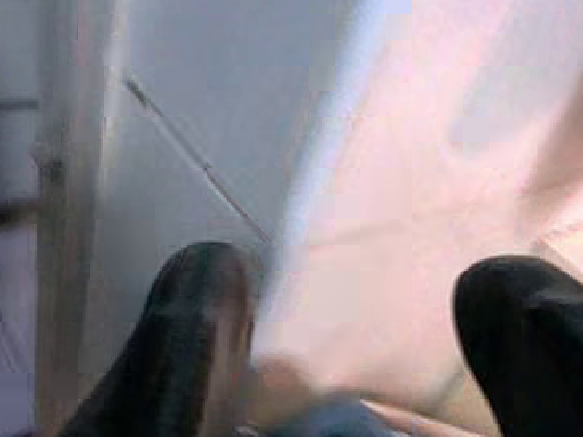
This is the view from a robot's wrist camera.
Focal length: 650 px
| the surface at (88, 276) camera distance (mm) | 417 |
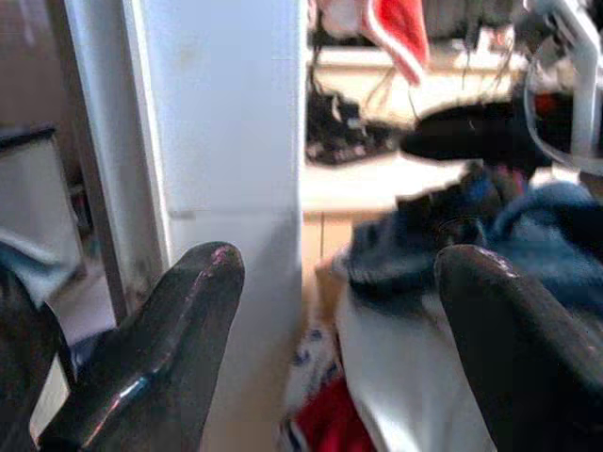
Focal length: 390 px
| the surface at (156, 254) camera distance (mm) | 392 |
